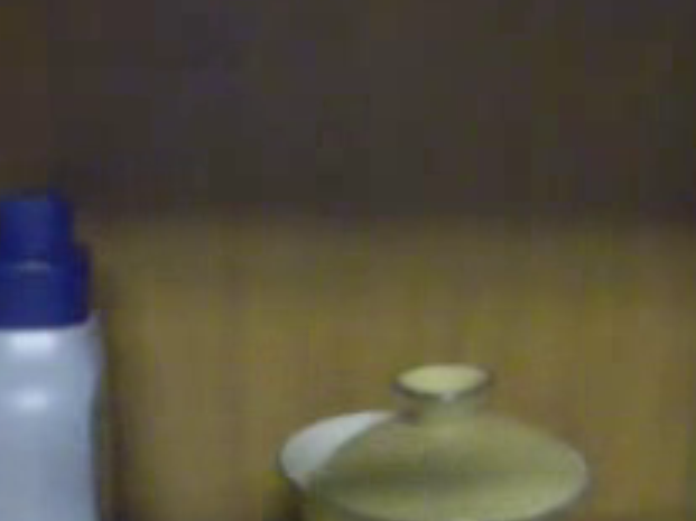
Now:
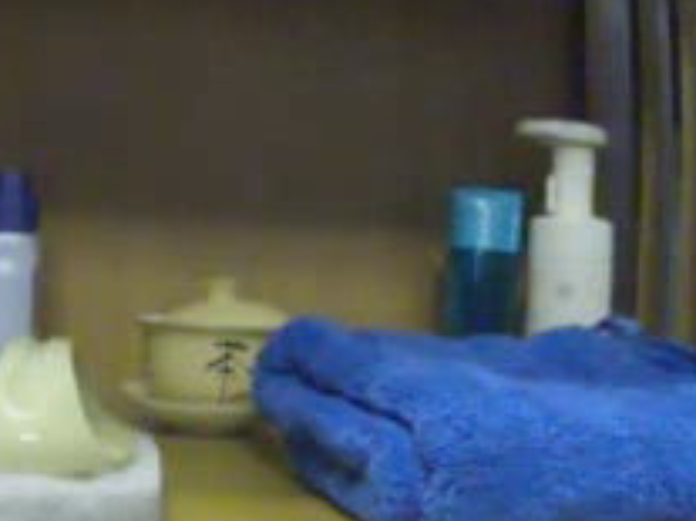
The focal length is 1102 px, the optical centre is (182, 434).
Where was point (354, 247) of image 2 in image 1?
[622, 256]
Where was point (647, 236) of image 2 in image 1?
out of view
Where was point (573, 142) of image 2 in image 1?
out of view
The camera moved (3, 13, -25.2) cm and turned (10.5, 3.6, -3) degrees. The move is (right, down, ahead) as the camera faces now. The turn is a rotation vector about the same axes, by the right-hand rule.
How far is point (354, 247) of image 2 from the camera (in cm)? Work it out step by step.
Match in image 1: (622, 256)
Lens distortion: too large to triangulate
Depth ≈ 62.3 cm
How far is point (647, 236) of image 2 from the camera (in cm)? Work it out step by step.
Match in image 1: out of view, so can't triangulate
Depth ≈ 50.8 cm
